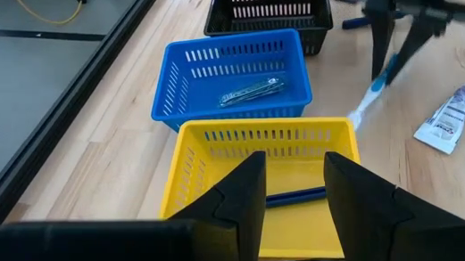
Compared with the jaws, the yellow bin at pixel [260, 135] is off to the left.
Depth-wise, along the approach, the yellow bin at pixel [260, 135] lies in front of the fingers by 150 millimeters.
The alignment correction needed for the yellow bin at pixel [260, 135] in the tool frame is 20 millimeters to the left and 53 millimeters down.
